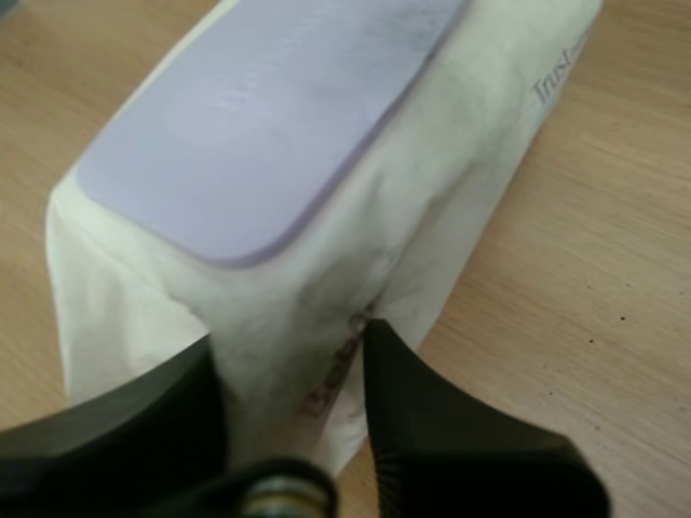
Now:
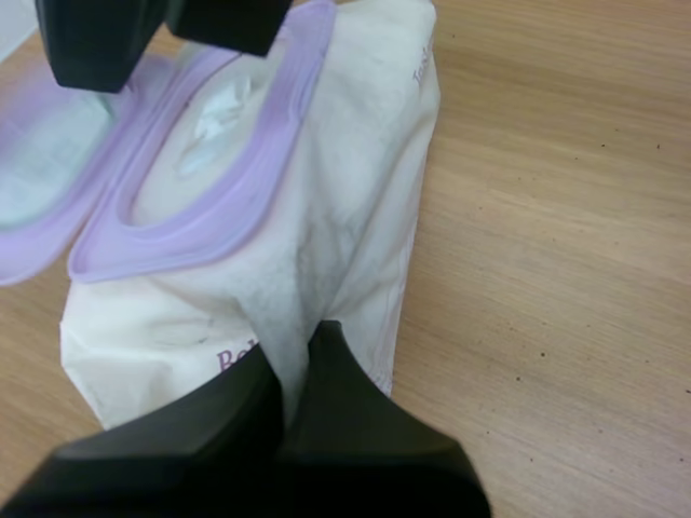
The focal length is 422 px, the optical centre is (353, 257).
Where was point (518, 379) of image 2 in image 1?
[591, 341]
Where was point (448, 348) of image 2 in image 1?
[516, 300]
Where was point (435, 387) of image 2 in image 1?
[497, 340]
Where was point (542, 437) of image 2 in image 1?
[612, 406]
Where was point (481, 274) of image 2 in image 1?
[560, 225]
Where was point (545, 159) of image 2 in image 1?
[651, 104]
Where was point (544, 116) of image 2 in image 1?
[656, 54]
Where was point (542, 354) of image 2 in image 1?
[622, 318]
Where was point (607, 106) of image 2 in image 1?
out of view
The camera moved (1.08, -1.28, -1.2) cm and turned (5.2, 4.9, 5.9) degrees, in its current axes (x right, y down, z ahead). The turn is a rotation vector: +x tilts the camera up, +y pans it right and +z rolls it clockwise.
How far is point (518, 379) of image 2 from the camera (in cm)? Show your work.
Same point in image 1: (591, 341)
Lens distortion: small
With the camera's turn undone = (591, 341) rotated by (-5.2, -4.9, -5.9) degrees = (559, 354)
Disparity in x = 559 - 518 = 41 px
Pixels from centre = 559 - 353 = 206 px
Depth = (focal length × move right - pixels from centre × move ahead) / disparity = (422 × 1.08 - 206 × (-1.2)) / 41 = (455.76 - (-247.2)) / 41 = 702.96 / 41 = 17.1 cm
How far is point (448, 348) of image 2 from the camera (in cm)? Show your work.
Same point in image 1: (516, 300)
Lens distortion: small
With the camera's turn undone = (516, 300) rotated by (-5.2, -4.9, -5.9) degrees = (483, 322)
Disparity in x = 483 - 448 = 35 px
Pixels from centre = 483 - 353 = 130 px
Depth = (focal length × move right - pixels from centre × move ahead) / disparity = (422 × 1.08 - 130 × (-1.2)) / 35 = (455.76 - (-156)) / 35 = 611.76 / 35 = 17.5 cm
